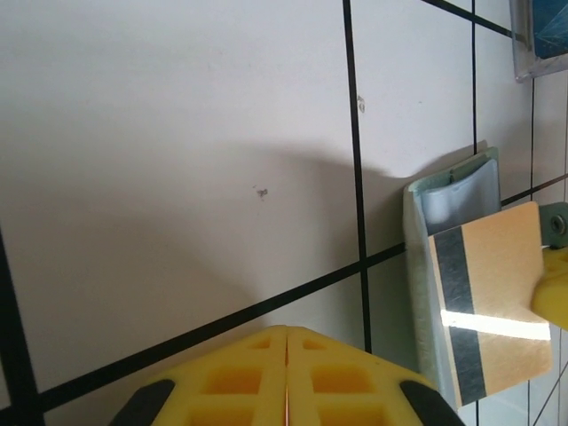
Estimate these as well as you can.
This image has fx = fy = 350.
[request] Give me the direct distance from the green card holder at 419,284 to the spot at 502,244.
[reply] That's roughly 0.040 metres.
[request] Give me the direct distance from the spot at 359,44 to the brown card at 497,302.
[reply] That's roughly 0.118 metres.
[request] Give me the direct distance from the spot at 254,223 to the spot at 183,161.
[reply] That's roughly 0.025 metres.
